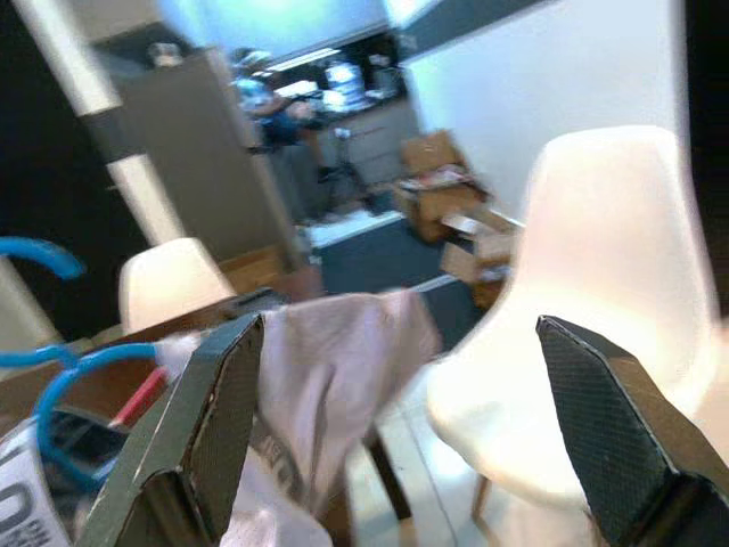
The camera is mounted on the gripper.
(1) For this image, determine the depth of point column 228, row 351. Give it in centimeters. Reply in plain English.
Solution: Point column 228, row 351 sits 8.8 cm from the camera.
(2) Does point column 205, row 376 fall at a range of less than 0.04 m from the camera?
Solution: No
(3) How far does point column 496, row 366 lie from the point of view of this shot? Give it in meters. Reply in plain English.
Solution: Along the camera's viewing axis, point column 496, row 366 is 0.900 m out.
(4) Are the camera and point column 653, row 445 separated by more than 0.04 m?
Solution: Yes
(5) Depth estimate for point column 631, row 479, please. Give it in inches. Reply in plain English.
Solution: The distance between the lens and point column 631, row 479 is 2.9 in.
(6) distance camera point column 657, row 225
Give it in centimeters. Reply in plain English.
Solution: The distance from the camera to point column 657, row 225 is 70.6 cm.
